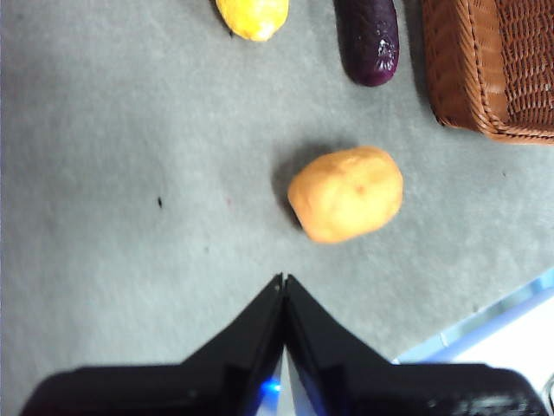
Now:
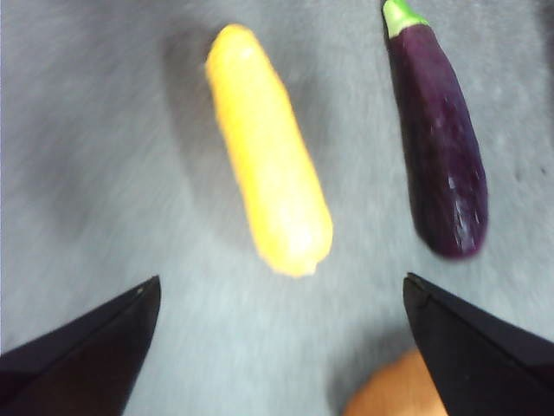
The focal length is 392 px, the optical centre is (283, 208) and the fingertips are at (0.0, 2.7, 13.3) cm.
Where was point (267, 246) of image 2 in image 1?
[230, 4]
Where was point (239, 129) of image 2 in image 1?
out of view
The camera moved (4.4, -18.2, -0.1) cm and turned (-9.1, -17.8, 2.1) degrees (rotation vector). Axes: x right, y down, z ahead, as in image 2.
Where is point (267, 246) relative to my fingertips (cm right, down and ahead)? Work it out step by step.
Same point in image 1: (230, 4)
Lens distortion: small
Corrected for the turn = (230, 4) rotated by (9.1, 17.8, -2.1) degrees = (344, -84)
Shift in y = -84 - 246 = -330 px
Pixels from centre = -84 - 208 = -292 px
Depth = (focal length · move down - pixels from centre · move ahead) / shift = (392 · (-18.2) - (-292) · (-0.1)) / (-330) = (-7134.4 - 29.2) / (-330) = -7163.6 / (-330) = 21.7 cm
Right of the camera = (x - centre x) · depth / focal length = (267 - 283) · 21.7 / 392 = -0.9 cm
Down from the camera = (y - centre y) · depth / focal length = (246 - 208) · 21.7 / 392 = 2.1 cm
Offset = (right, down, depth) - fingertips = (-0.9, 2.1, 21.7) - (0.0, 2.7, 13.3) = (-0.9, -0.6, 8.4) cm
Between the fingers? no
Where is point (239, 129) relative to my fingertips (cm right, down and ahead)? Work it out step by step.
Same point in image 1: out of view, so can't triangulate
Estimated depth ≈ 20.4 cm
Right of the camera = (x - centre x) · depth / focal length = (239 - 283) · 20.4 / 392 = -2.3 cm
Down from the camera = (y - centre y) · depth / focal length = (129 - 208) · 20.4 / 392 = -4.1 cm
Offset = (right, down, depth) - fingertips = (-2.3, -4.1, 20.4) - (0.0, 2.7, 13.3) = (-2.3, -6.8, 7.1) cm
Between the fingers? no
